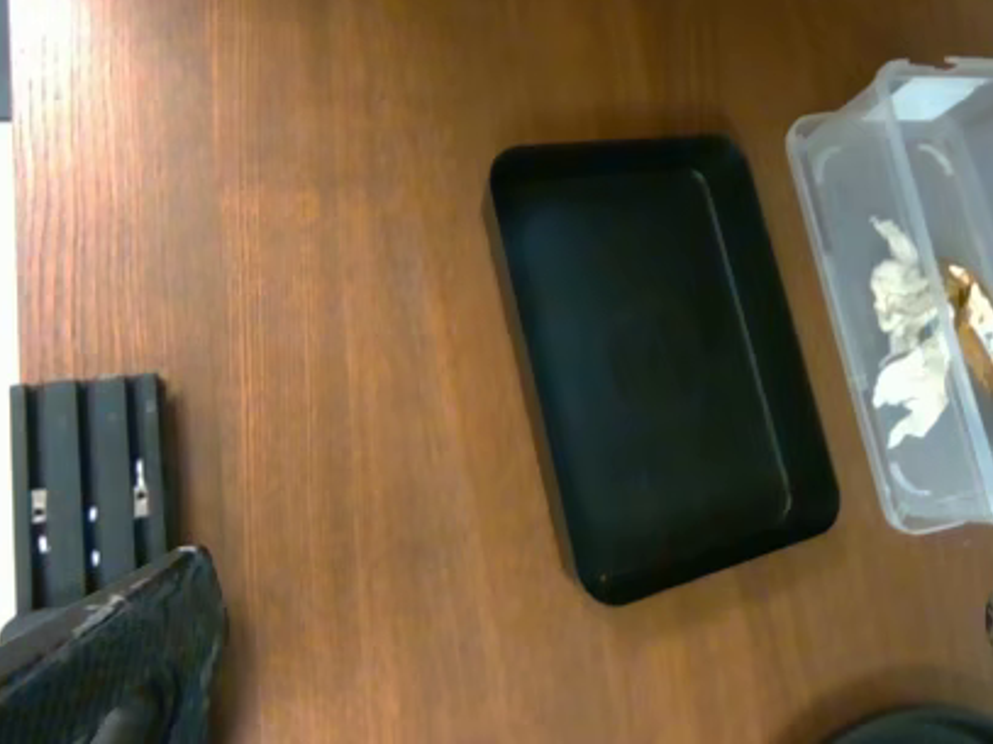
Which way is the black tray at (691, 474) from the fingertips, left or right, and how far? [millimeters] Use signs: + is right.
+49
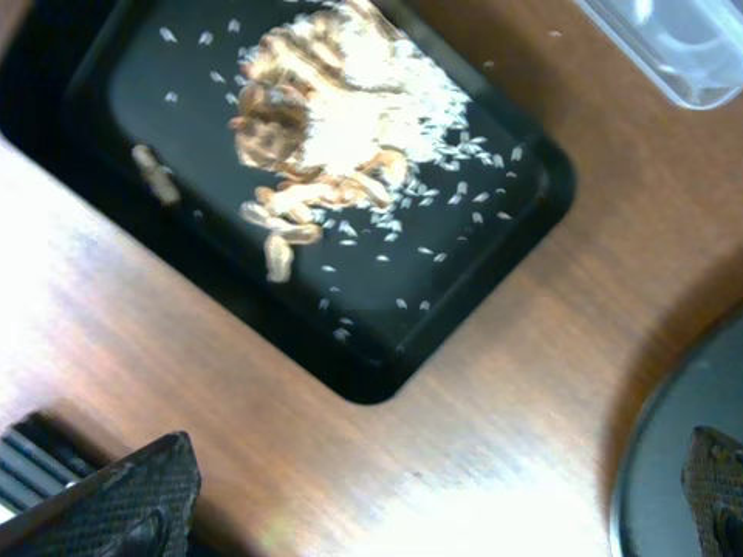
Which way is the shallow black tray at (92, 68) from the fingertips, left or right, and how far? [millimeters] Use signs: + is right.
-205
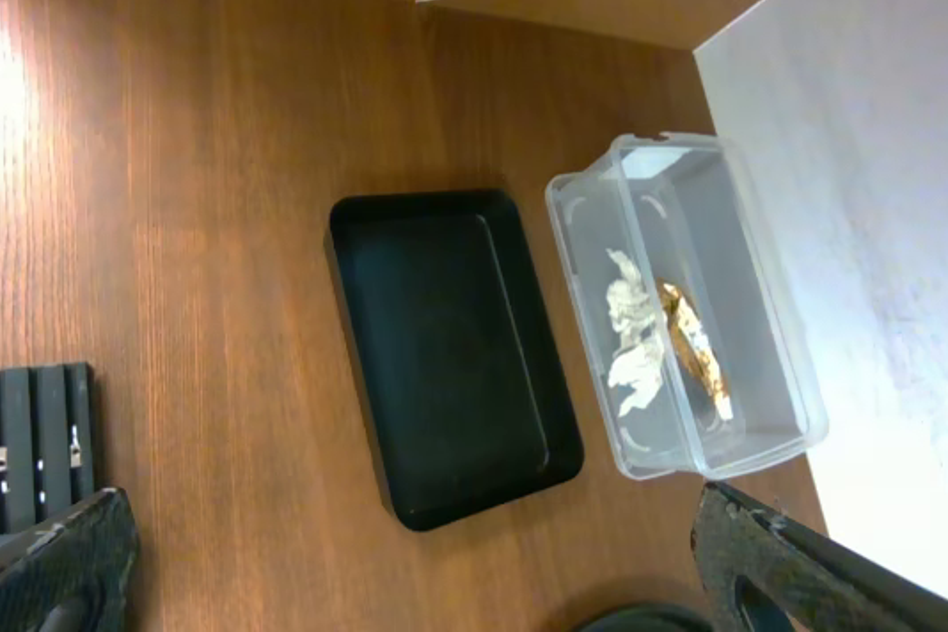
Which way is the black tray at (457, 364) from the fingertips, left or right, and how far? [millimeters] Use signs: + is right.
+32
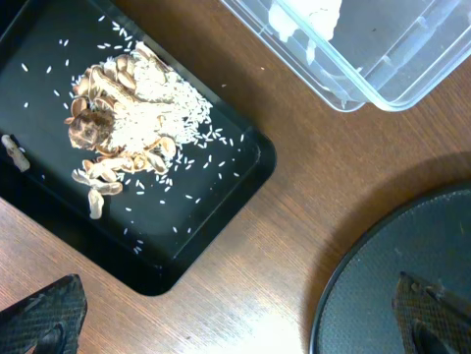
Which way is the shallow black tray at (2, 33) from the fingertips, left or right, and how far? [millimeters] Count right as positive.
-214
